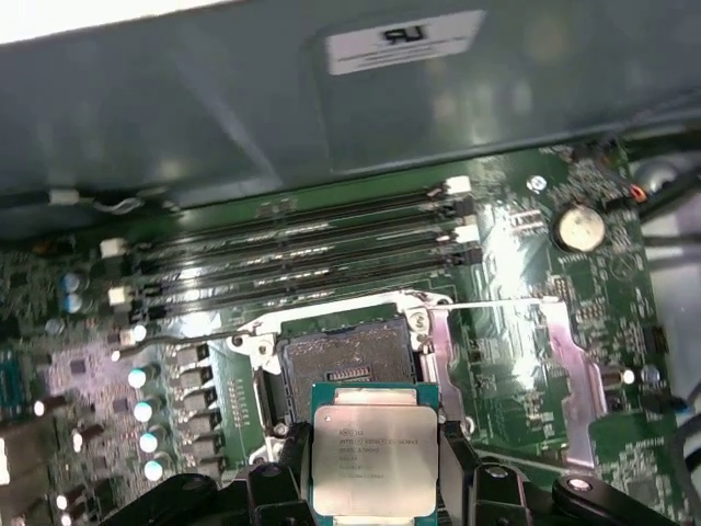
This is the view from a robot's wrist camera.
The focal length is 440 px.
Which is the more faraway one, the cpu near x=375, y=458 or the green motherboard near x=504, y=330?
Comparing the cpu near x=375, y=458 with the green motherboard near x=504, y=330, the object at greater depth is the green motherboard.

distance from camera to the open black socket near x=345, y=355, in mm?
The range from the camera to the open black socket near x=345, y=355 is 194 millimetres.

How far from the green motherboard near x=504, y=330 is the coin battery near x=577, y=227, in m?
The direct distance between the coin battery near x=577, y=227 and the green motherboard near x=504, y=330 works out to 0.056 metres.

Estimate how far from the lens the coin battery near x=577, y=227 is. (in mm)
The coin battery near x=577, y=227 sits 191 millimetres from the camera.

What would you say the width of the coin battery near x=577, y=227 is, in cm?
The coin battery near x=577, y=227 has a width of 2.2 centimetres.

